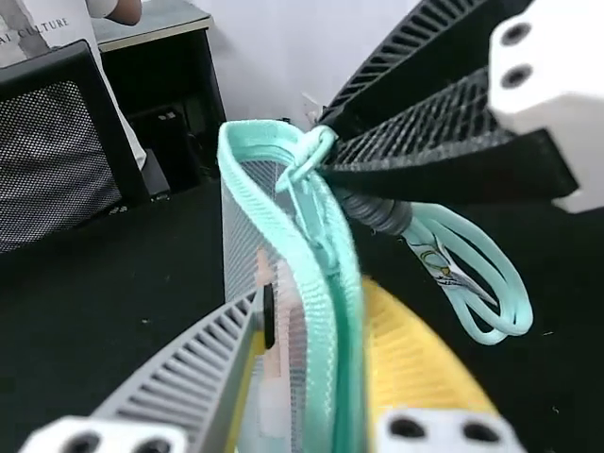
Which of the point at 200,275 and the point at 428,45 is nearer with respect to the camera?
the point at 428,45

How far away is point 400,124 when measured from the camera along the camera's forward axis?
0.373 feet

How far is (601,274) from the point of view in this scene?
35.4 cm

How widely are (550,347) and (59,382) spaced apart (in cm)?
37.0

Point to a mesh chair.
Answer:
(57,160)

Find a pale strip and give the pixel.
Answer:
[272,363]

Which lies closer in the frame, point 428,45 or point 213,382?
point 213,382

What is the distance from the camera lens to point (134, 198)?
2.225ft

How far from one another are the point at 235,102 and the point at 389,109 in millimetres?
1745

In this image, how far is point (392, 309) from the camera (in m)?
0.10

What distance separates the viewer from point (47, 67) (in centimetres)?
49.5

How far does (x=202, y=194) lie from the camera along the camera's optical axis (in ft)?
1.69

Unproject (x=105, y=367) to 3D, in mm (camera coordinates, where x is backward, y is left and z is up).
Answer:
(-343, 148, -116)

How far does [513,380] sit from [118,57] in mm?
1437

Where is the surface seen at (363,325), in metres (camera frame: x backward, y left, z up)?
(-0.098, -0.017, -0.024)

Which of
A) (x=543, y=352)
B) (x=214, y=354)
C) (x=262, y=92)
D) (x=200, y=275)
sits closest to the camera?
(x=214, y=354)

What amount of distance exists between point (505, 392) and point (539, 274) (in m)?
0.12

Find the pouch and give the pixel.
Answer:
(246, 218)

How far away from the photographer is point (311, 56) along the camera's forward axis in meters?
1.48

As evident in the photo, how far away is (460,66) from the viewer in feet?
0.42
